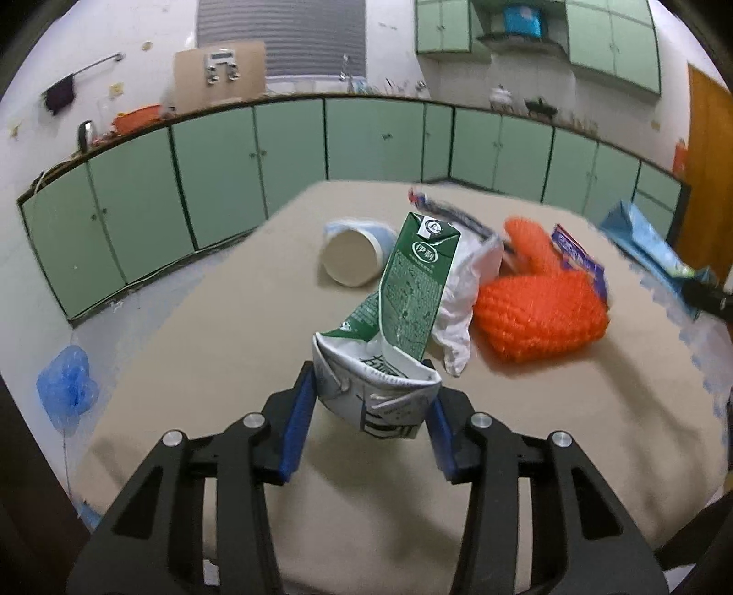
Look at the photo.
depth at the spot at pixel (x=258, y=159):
124.4 cm
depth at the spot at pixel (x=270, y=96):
109.8 cm
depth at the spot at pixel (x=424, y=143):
197.8 cm
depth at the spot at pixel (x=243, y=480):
5.4 cm
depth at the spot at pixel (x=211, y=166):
109.7 cm
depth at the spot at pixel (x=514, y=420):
14.0 cm
